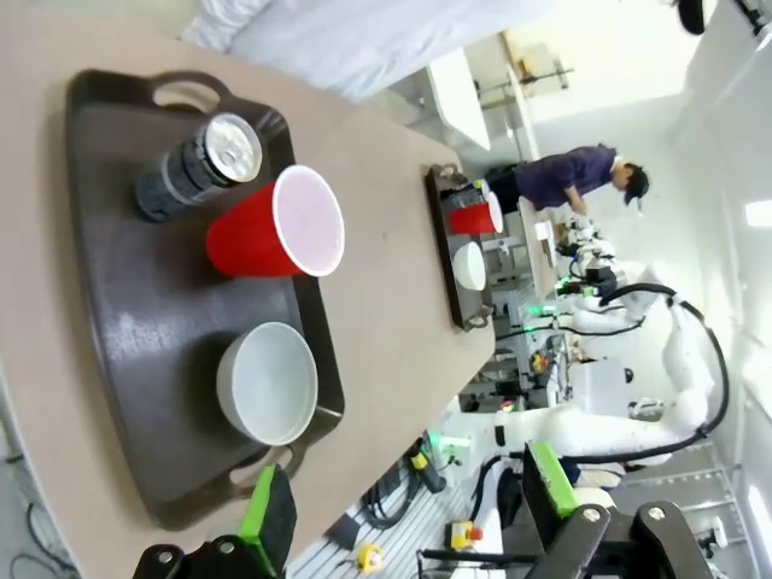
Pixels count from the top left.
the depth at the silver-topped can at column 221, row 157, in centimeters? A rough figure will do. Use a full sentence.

The depth of the silver-topped can at column 221, row 157 is 28 centimeters.

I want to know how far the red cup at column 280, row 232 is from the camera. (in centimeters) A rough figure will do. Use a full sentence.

Relative to the camera, the red cup at column 280, row 232 sits at a depth of 34 centimeters.

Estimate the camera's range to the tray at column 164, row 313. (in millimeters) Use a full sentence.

The tray at column 164, row 313 lies at roughly 344 millimeters from the camera.

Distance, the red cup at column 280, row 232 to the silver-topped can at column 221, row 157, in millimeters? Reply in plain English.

Straight-line distance, the red cup at column 280, row 232 to the silver-topped can at column 221, row 157: 82 millimeters.

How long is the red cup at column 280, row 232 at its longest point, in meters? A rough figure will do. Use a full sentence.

The actual length of the red cup at column 280, row 232 is close to 0.12 meters.

